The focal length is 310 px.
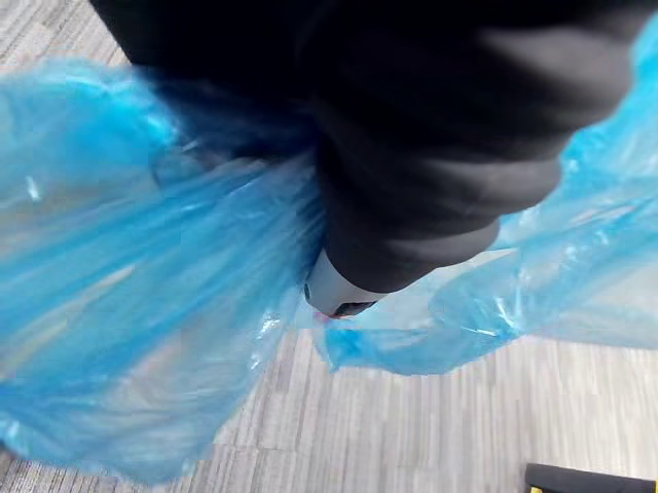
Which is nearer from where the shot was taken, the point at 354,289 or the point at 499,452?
the point at 354,289

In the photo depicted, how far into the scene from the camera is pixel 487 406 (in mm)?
1042

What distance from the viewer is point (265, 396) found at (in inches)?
25.37

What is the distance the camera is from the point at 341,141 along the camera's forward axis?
6.0 centimetres

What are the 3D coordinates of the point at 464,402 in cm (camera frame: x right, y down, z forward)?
(40.1, 46.0, 98.3)

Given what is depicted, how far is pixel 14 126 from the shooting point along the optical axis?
0.095 m

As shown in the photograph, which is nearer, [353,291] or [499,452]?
[353,291]

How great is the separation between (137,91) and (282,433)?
2.306ft

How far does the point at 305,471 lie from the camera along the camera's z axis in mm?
654

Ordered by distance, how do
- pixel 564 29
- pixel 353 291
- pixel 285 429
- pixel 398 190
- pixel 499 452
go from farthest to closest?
pixel 499 452, pixel 285 429, pixel 353 291, pixel 398 190, pixel 564 29

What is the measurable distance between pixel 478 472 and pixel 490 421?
164mm

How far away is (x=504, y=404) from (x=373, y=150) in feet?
4.288

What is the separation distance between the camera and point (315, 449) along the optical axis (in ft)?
2.227

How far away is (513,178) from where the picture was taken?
0.054m

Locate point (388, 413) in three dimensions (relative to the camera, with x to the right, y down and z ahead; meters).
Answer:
(0.133, 0.409, 0.811)

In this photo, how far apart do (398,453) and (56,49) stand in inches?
44.67

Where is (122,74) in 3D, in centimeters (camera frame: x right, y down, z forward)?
(-5.5, -4.7, 7.9)

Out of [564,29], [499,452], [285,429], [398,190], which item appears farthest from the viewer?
[499,452]

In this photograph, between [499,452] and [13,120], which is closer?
[13,120]

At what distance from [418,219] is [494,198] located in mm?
14

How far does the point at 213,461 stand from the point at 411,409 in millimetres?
524

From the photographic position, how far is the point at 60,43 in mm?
560

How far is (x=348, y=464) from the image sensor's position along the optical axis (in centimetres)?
71.3
